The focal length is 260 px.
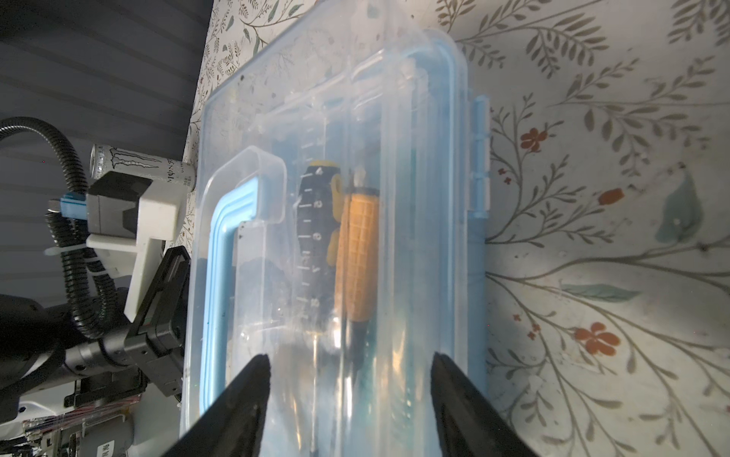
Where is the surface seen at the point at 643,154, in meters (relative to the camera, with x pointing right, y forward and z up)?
(0.142, 0.124, 0.031)

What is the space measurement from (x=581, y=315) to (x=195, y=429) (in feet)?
0.572

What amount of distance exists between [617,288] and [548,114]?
3.71 inches

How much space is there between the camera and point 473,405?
0.068 meters

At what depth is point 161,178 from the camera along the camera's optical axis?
18.22 inches

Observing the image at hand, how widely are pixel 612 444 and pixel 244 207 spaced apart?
0.204 meters

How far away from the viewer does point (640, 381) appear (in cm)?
12.0

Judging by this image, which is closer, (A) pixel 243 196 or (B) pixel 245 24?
(A) pixel 243 196

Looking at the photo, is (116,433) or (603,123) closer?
(603,123)

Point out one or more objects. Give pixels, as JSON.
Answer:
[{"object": "orange screwdriver grip", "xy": [357, 253]}]

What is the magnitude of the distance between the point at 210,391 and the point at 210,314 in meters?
0.035

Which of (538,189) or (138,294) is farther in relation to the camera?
(138,294)

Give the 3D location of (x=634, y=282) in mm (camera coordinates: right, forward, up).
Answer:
(136, 123, -27)

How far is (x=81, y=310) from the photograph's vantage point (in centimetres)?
18.1

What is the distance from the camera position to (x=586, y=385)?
0.431 ft

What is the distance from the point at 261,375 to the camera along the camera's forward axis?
0.086 m

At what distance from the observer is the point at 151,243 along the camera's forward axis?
0.558ft

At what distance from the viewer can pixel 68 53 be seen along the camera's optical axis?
0.438 m
